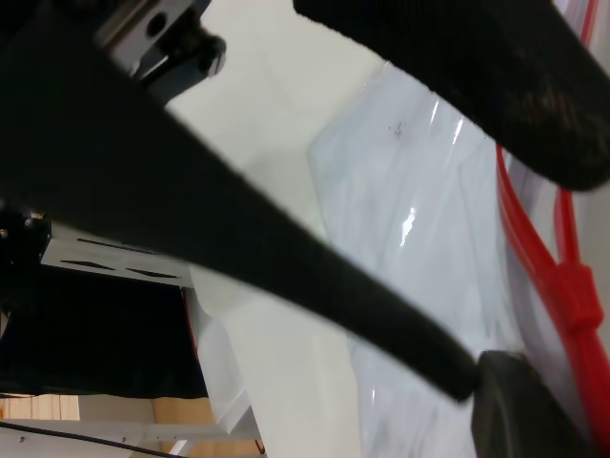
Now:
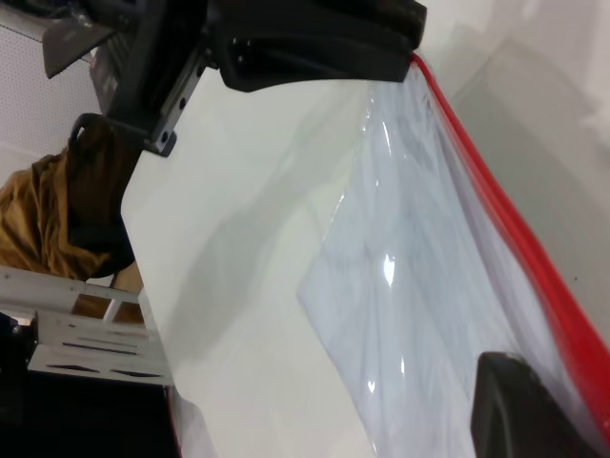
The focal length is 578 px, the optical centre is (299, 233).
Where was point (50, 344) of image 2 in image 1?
[64, 240]
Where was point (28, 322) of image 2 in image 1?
[40, 215]
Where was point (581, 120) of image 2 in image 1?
out of view
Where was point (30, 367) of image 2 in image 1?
[42, 262]
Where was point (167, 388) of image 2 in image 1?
[184, 290]
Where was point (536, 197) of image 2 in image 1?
out of view
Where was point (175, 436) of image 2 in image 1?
[192, 336]
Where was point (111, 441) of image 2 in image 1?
[128, 339]
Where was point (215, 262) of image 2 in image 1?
[244, 166]
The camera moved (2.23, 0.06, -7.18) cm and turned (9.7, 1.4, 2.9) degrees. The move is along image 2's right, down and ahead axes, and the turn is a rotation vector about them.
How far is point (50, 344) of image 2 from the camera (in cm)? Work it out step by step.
Same point in image 1: (64, 240)
Lens distortion: small
With the camera's turn undone = (64, 240) rotated by (-9.7, -1.4, -2.9) degrees = (46, 352)
Disparity in y = 352 - 344 = 8 px, too small to triangulate
Depth ≈ 101.8 cm
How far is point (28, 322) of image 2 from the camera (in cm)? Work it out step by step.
Same point in image 1: (40, 215)
Lens distortion: small
With the camera's turn undone = (40, 215) rotated by (-9.7, -1.4, -2.9) degrees = (22, 328)
Disparity in x = 22 - 28 = -6 px, too small to triangulate
Depth ≈ 106.0 cm
